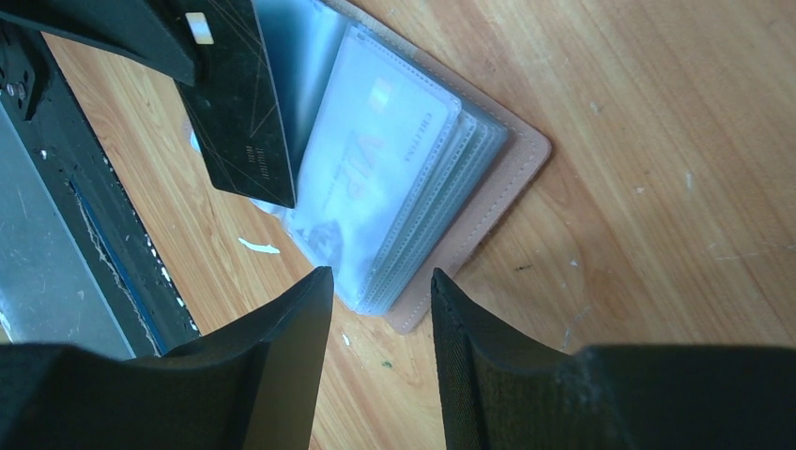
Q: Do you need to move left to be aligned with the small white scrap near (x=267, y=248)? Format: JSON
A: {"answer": true}
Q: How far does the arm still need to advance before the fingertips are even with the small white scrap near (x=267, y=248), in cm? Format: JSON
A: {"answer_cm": 5.1}
